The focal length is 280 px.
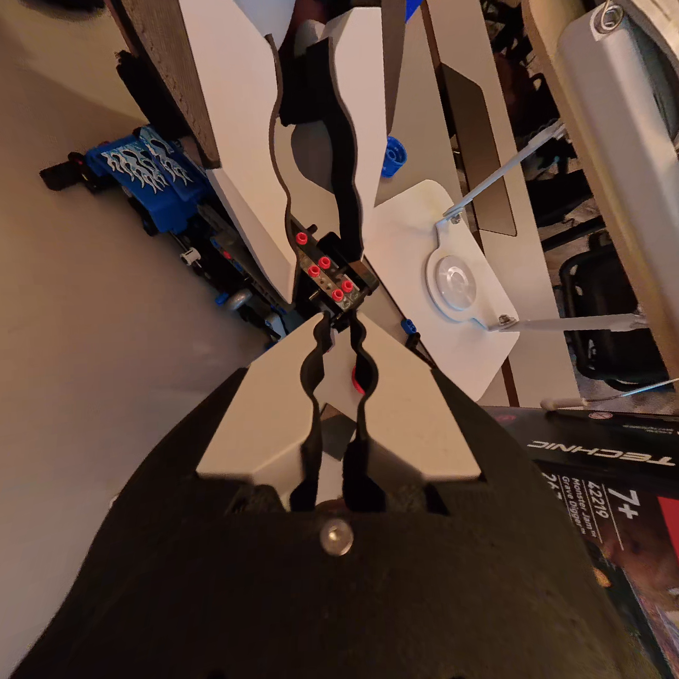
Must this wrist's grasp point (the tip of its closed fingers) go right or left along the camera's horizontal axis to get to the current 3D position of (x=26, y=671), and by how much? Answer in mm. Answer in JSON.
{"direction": "left", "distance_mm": 43}

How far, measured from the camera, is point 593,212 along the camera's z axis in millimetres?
2250

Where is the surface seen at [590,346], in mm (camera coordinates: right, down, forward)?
(955, 26, 1082)

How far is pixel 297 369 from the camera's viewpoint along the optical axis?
9.3cm

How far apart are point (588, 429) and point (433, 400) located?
14.7 cm

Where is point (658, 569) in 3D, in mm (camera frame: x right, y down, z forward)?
(135, 98, 121)

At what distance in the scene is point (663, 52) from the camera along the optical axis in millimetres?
133

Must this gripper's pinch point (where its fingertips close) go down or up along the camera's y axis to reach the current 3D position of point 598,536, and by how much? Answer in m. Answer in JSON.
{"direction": "down", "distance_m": 0.110}

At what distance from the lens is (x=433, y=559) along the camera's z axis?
4.7 cm

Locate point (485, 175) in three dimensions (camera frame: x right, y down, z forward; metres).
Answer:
(0.210, -0.235, 0.409)

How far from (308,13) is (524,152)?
0.179 metres

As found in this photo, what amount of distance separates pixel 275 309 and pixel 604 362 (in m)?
1.313

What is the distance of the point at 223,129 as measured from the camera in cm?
9.1

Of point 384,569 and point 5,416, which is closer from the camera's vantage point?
point 384,569

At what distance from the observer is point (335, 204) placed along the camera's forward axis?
0.870ft

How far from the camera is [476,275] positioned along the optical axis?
344 millimetres

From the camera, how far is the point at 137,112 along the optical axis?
7.65 inches

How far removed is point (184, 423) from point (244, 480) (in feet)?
0.082

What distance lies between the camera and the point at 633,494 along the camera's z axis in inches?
4.86

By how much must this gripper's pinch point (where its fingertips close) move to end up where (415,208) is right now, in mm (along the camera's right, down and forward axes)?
(83, -129, 161)

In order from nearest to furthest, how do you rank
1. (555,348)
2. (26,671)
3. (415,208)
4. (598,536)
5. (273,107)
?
(26,671), (273,107), (598,536), (415,208), (555,348)

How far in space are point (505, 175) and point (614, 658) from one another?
54.5cm

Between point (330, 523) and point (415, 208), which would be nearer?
point (330, 523)

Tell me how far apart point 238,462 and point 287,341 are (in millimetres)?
50

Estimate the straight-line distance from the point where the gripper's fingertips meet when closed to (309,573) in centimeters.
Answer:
11.9

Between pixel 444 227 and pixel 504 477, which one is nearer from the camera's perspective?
pixel 504 477

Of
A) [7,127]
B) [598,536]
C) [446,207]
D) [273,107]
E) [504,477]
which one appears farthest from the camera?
[446,207]
